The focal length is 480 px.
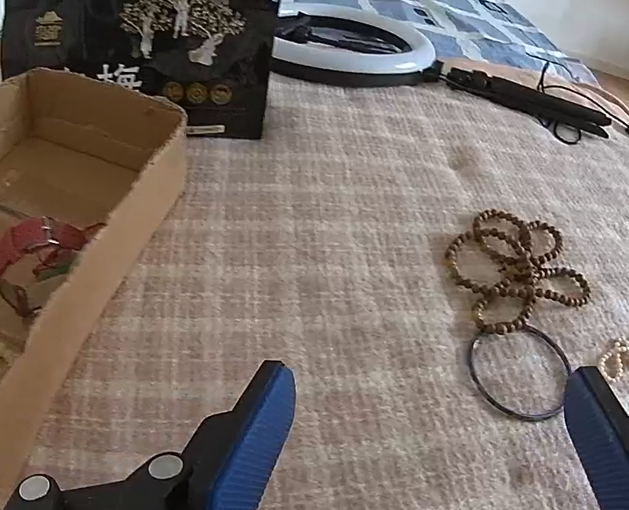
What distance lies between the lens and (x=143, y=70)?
34.7cm

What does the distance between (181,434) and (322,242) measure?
15.6 cm

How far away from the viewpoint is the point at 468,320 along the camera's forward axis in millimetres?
290

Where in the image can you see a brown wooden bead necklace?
(514, 266)

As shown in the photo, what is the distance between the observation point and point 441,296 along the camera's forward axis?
0.302 m

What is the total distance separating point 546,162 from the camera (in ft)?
1.462

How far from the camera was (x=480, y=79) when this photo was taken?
1.689ft

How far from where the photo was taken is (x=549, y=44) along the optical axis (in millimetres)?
833

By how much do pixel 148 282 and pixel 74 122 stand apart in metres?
0.155

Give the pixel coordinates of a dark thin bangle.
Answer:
(518,374)

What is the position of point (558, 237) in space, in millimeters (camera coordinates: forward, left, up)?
(348, -192, 14)

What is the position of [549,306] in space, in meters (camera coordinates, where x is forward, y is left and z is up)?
(0.305, -0.160, -0.037)

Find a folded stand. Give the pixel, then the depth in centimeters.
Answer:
[531,97], 50.9 centimeters

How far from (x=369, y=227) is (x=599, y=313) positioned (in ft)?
0.589

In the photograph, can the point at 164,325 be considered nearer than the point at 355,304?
Yes

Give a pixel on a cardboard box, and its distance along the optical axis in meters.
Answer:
(134, 215), 0.259 meters

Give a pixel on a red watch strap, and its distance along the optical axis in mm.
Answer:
(23,241), 212 mm

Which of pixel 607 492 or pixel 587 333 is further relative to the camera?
pixel 587 333

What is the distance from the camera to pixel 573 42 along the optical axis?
1690 mm

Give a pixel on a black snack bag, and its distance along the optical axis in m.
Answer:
(142, 43), 0.334 m

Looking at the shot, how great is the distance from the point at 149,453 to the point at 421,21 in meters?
0.785

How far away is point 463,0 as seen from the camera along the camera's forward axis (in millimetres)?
944

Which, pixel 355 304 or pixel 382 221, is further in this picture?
pixel 382 221
